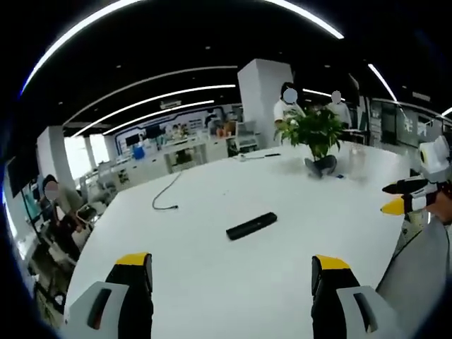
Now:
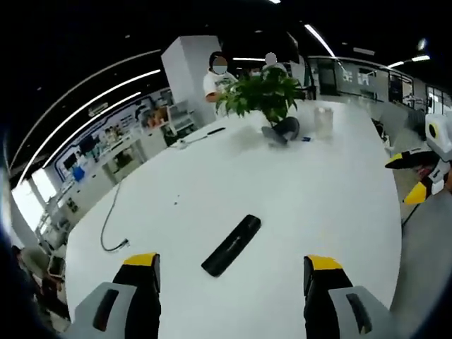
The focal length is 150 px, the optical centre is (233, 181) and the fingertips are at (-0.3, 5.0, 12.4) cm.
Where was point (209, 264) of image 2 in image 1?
[231, 232]
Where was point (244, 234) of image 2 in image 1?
[263, 222]
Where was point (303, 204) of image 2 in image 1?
[313, 217]
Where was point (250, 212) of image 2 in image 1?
[272, 211]
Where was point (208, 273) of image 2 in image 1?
[229, 237]
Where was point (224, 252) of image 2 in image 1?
[244, 228]
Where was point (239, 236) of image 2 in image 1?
[259, 223]
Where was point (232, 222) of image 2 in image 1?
[258, 215]
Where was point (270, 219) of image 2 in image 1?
[286, 219]
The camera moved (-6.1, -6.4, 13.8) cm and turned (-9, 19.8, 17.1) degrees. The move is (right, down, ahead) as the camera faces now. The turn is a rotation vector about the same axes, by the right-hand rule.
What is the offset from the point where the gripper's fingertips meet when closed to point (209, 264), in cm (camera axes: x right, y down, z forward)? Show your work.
Match in image 1: (231, 232)
Lens distortion: too large to triangulate
Estimated depth ≈ 24.6 cm
Right of the camera ≈ -4.5 cm
Down from the camera ≈ 15.5 cm
From the fingertips = (right, down, depth) − fingertips = (-4.5, 15.5, 24.6) − (-0.3, 5.0, 12.4) = (-4.2, 10.5, 12.2) cm
Between the fingers? no
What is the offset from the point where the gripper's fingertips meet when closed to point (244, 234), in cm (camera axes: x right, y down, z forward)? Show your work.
Match in image 1: (263, 222)
Lens distortion: small
Corrected for the turn = (263, 222) rotated by (9, -19.8, -17.1) degrees = (218, 195)
Disparity in y = 195 − 234 = -39 px
Pixels from centre = 195 − 181 = 14 px
Depth = (focal length × move down − pixels from centre × move ahead) ÷ disparity = (150 × (-6.4) − 14 × 13.8) ÷ (-39) = (-960 − 193.2) ÷ (-39) = -1153.2 ÷ (-39) = 29.6 cm
Right of the camera ≈ 2.1 cm
Down from the camera ≈ 10.9 cm
From the fingertips = (right, down, depth) − fingertips = (2.1, 10.9, 29.6) − (-0.3, 5.0, 12.4) = (2.4, 5.9, 17.2) cm
Between the fingers? no
